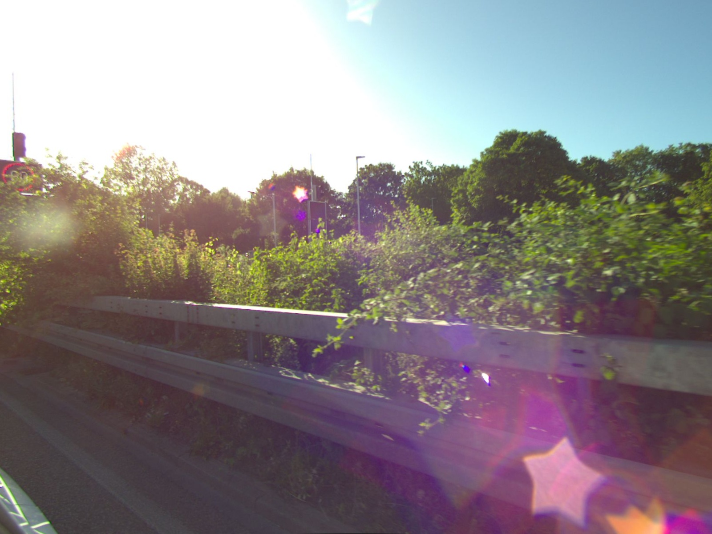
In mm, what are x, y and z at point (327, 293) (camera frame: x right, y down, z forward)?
(-309, 271, 4740)

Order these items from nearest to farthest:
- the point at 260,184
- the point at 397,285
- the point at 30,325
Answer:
the point at 397,285, the point at 30,325, the point at 260,184

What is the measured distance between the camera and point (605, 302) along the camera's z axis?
2051 mm

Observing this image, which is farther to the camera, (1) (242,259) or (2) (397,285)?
(1) (242,259)

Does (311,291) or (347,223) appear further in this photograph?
(347,223)

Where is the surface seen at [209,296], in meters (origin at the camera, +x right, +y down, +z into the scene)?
(-1.70, 0.33, 5.13)

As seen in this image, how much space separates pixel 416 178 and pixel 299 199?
22.0 meters

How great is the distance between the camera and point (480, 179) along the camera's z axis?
42.3 metres

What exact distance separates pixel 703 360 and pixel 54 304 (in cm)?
736

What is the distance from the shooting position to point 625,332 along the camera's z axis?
1.93 metres

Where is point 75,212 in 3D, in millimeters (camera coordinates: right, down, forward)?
(-4439, -833, 7035)

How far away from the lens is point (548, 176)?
41.3 m

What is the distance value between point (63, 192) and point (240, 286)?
3833 mm

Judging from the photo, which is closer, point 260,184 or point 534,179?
point 534,179

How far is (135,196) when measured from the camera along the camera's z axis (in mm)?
8545

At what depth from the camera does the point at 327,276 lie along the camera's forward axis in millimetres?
4854

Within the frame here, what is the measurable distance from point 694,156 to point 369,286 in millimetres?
93743

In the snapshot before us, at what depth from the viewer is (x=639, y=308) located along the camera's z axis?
1921 mm

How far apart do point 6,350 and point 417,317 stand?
25.4ft

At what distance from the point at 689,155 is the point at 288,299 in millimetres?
93433

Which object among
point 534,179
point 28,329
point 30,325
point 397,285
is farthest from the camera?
point 534,179

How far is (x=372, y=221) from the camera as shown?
2960 inches

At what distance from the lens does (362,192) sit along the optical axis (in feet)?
233
